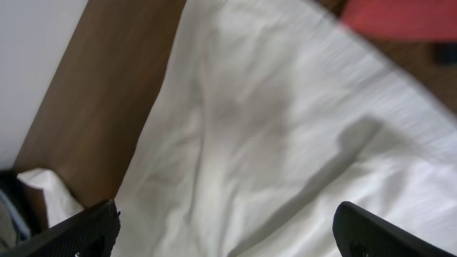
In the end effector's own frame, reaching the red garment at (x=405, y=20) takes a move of 0.10 m to the right, 0.07 m up and 0.07 m forward.
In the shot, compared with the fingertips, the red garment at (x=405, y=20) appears higher.
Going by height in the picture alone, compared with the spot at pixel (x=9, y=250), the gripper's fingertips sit higher.
